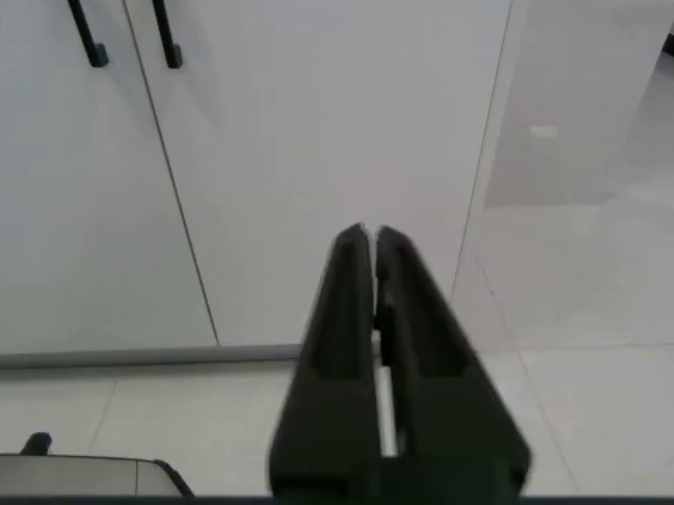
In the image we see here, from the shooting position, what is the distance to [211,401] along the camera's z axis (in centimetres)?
81.5

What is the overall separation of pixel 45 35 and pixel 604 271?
1.085 meters

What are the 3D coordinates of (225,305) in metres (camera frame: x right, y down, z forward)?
(-0.176, 0.083, 0.715)

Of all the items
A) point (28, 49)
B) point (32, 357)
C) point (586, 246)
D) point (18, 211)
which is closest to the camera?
point (28, 49)

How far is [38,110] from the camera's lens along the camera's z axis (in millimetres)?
511

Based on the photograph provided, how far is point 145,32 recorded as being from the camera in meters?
0.462

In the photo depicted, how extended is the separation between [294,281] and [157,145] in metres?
0.268

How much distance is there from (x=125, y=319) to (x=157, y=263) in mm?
143

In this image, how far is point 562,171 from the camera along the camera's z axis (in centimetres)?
119.2

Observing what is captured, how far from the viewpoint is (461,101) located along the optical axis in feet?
1.678

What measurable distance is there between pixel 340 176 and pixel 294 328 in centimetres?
29.8

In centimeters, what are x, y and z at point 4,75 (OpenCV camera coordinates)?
(-35.6, -19.0, 48.6)

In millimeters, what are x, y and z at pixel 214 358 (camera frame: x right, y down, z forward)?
(-235, 202, 868)

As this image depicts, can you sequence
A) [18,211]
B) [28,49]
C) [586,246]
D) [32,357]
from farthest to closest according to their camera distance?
[586,246], [32,357], [18,211], [28,49]

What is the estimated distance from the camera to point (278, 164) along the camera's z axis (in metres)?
0.560

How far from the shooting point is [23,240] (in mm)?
626

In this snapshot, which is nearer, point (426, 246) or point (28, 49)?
point (28, 49)

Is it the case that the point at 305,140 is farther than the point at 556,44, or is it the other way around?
the point at 556,44

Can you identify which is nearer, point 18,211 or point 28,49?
point 28,49

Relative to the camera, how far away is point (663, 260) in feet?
3.438

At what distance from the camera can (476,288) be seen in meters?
0.981

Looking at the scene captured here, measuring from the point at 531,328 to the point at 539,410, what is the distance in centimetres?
18.0

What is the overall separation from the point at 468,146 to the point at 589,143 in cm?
77.4
